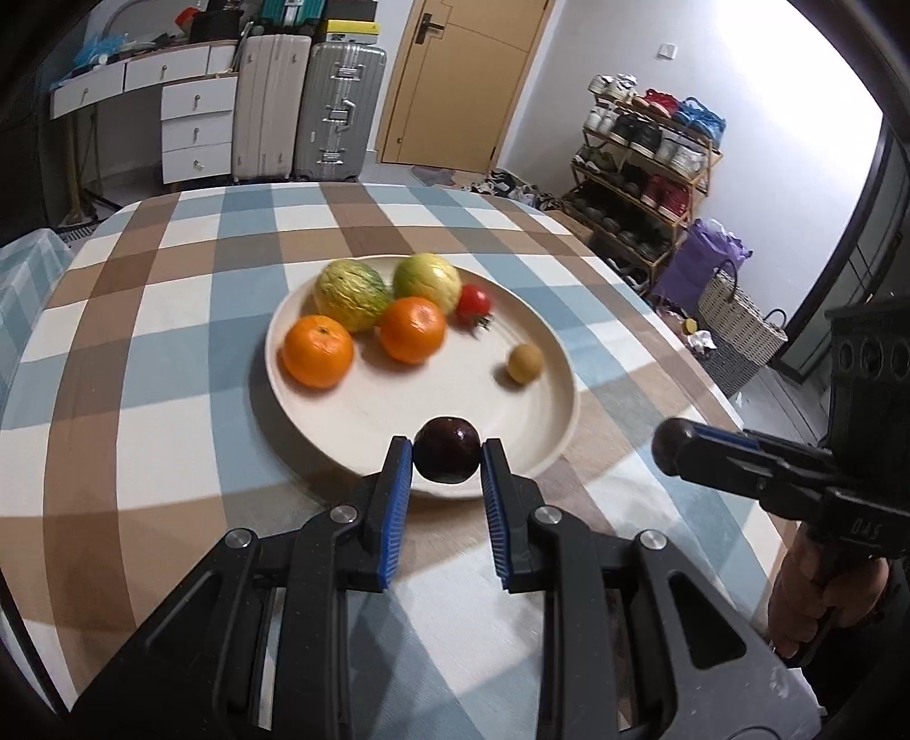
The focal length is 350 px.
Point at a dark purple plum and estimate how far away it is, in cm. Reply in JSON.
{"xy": [447, 457], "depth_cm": 11.9}
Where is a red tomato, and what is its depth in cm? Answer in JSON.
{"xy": [474, 303], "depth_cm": 28.8}
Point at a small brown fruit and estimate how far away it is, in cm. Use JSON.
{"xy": [524, 363], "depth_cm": 25.8}
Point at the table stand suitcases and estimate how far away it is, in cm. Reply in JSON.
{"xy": [342, 114], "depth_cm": 148.2}
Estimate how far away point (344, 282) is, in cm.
22.7
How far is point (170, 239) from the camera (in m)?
0.289
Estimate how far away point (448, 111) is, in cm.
225.6
